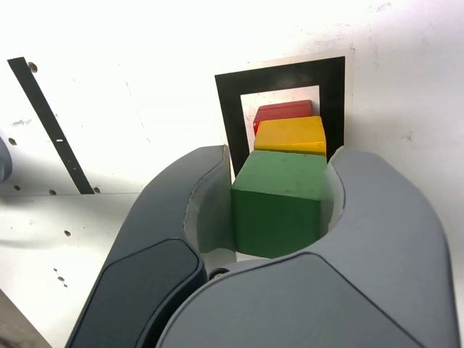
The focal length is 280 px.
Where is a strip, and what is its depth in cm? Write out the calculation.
Location: (47, 123)
Edges: (15, 58), (87, 193)
Span in the image = sqrt((87 - 15)^2 + (193 - 58)^2) = 153 px
Actual span: about 14.9 cm
Depth = focal length * actual span / span in the image = 280 * 14.9 / 153 = 27.3 cm
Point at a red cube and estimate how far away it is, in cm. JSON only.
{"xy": [283, 112], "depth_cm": 20.7}
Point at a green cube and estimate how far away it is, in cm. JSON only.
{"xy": [279, 210], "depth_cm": 11.7}
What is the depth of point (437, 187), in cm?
23.5
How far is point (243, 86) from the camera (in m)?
0.225
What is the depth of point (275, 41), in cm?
20.3
